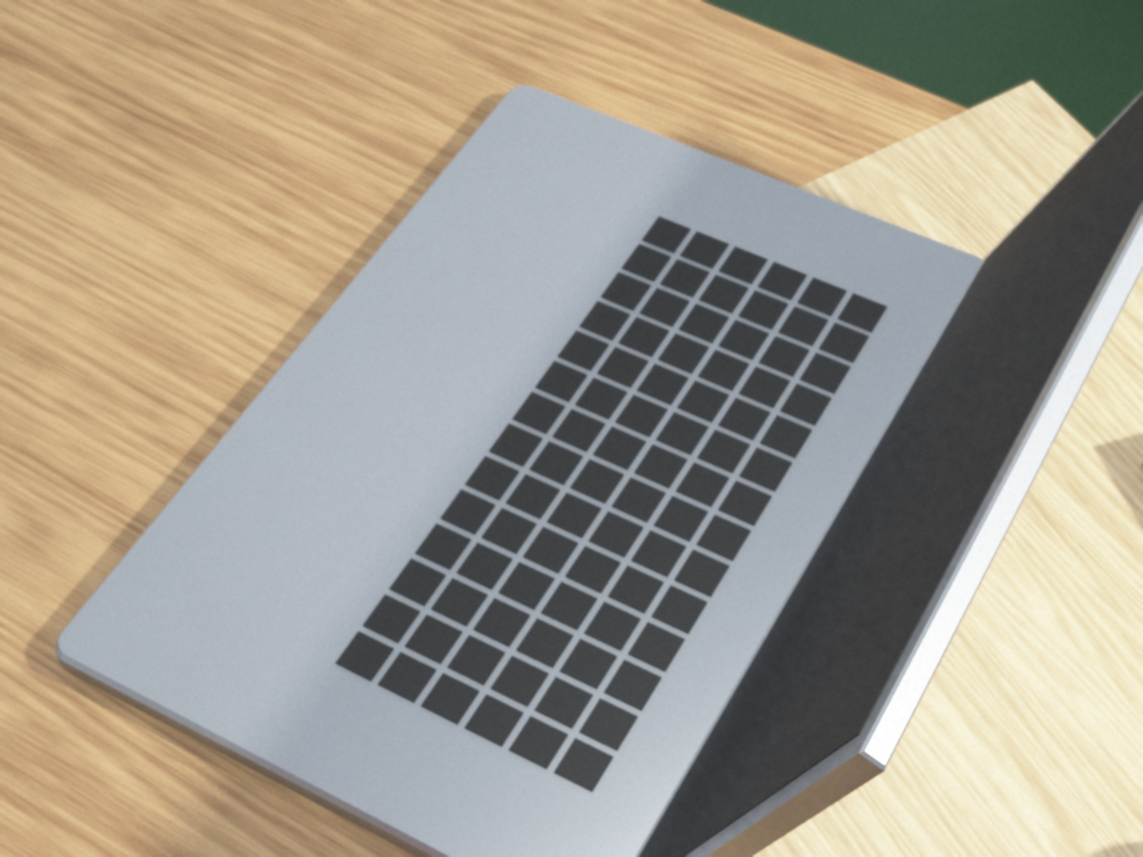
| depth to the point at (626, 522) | 78.9 cm |
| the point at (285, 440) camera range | 81.7 cm |
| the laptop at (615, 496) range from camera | 79.8 cm |
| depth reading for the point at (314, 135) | 94.5 cm |
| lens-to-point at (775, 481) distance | 80.1 cm |
